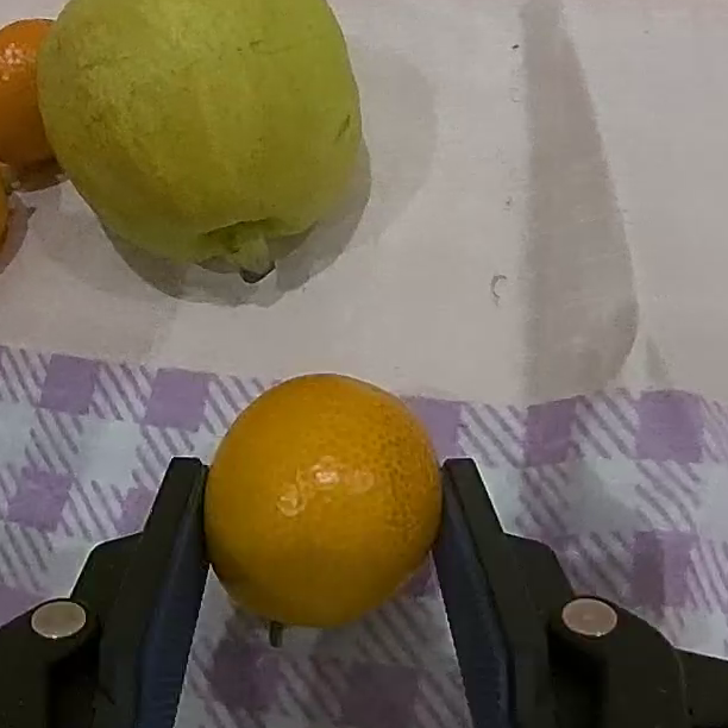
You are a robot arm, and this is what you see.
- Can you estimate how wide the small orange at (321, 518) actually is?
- 1.4 in
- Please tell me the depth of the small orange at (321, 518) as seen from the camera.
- 3.9 in
